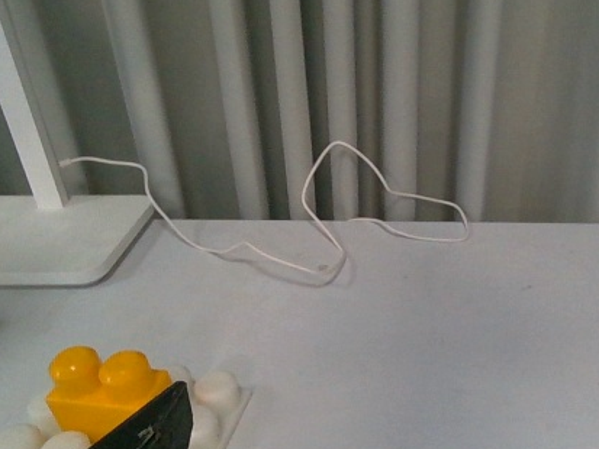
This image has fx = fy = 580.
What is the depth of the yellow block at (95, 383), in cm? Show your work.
Physical size ≈ 5.8 cm
Edges: (54, 416), (136, 352)
Size in pixels = sqrt((136 - 54)^2 + (416 - 352)^2) = 104 px
Depth = focal length * physical size / size in pixels = 580 * 5.8 / 104 = 32.3 cm
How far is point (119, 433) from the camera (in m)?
0.08
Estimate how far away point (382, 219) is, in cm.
62.3
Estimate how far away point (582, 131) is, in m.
0.59
